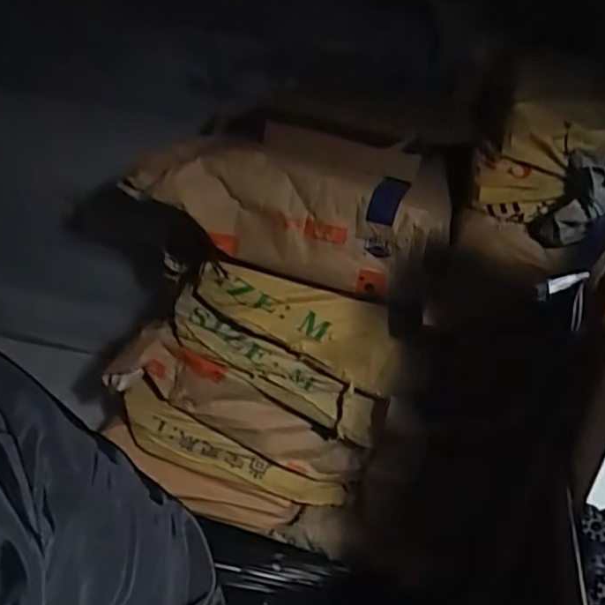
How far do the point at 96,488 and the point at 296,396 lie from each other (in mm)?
944

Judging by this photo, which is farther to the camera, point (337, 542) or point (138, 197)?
point (337, 542)

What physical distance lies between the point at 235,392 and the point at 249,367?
8.0cm

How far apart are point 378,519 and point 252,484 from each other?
11.34 inches

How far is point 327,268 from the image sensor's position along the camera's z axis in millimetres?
1060

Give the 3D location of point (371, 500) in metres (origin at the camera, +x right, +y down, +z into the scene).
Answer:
(0.141, 0.404, 1.287)

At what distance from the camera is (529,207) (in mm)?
999

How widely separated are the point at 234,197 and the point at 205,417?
20.37 inches

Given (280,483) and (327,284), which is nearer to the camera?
(327,284)

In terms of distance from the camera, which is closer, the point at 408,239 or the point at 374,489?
the point at 408,239

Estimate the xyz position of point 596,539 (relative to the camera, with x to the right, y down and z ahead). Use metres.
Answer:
(0.222, 0.179, 0.477)

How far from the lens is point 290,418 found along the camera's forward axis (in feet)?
4.245

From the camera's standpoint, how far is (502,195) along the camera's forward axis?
1.022m

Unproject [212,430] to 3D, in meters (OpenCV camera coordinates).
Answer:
(-0.192, 0.275, 1.351)

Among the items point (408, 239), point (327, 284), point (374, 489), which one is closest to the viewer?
point (408, 239)

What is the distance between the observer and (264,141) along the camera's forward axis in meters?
1.150

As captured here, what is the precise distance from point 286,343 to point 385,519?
44.0cm

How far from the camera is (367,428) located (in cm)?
115.5

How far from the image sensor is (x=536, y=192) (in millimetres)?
989

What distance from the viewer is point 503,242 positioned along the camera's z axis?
1051 millimetres

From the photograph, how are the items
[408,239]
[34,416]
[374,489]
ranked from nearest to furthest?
[34,416], [408,239], [374,489]

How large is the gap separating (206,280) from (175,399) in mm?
309

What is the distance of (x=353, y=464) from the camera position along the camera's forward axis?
128.4 cm
